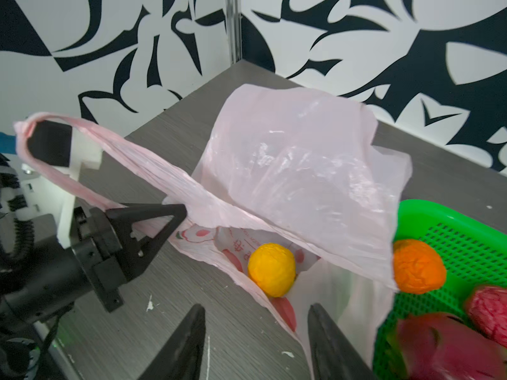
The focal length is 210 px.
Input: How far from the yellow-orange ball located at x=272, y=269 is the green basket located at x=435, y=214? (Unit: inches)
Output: roughly 9.4 in
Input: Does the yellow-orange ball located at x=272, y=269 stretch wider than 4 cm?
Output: yes
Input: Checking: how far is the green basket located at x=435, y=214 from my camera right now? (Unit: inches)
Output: roughly 11.7 in
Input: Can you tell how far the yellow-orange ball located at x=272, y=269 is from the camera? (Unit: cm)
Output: roughly 27.3 cm
